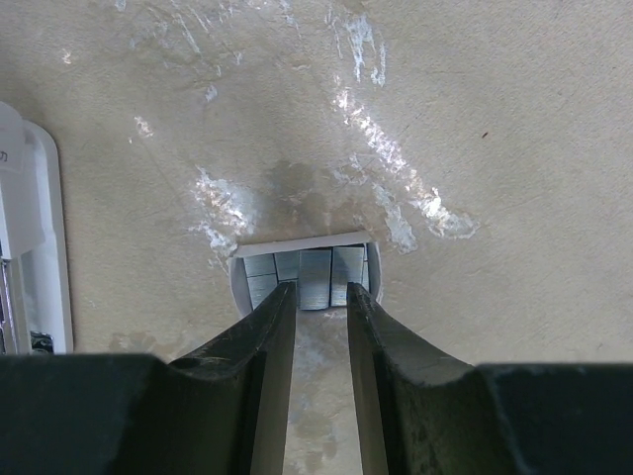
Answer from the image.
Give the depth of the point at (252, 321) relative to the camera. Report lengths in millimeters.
Around 101 millimeters.
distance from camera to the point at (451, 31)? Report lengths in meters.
Around 0.140 meters.
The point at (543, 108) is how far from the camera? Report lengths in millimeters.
Around 152 millimeters.
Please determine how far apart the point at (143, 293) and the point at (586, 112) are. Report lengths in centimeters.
Around 19.6 centimeters.
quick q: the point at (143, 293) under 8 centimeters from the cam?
No.
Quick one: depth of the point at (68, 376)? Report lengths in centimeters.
Around 3.3 centimeters.
